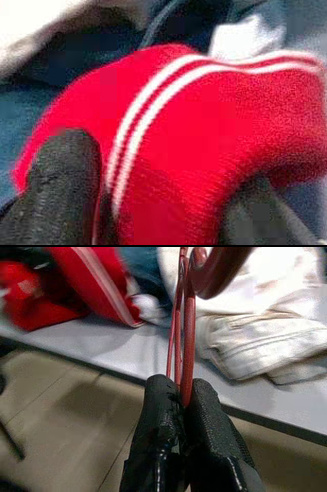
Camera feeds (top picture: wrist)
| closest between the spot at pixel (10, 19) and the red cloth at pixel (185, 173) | red cloth at pixel (185, 173) |
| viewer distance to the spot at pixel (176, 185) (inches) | 3 |
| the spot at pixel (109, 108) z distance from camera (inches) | 4 |
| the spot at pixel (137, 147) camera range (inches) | 3 |
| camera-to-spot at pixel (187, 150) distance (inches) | 3 |
